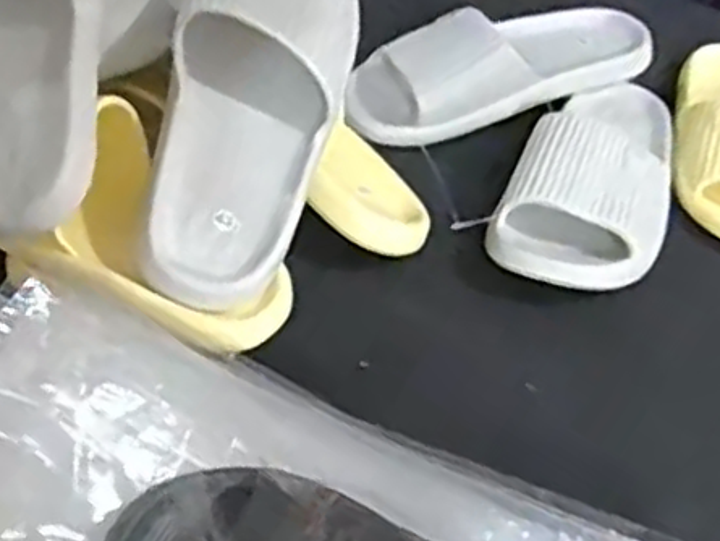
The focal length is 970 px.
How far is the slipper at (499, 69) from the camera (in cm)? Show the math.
Edge pixels: (347, 121), (643, 23)
Real span across the view ≈ 24.8 cm
Span in pixels = √((643 − 347)² + (121 − 23)²) = 312 px
Depth = focal length × real span ÷ span in pixels = 970 × 24.8 ÷ 312 = 77.1 cm
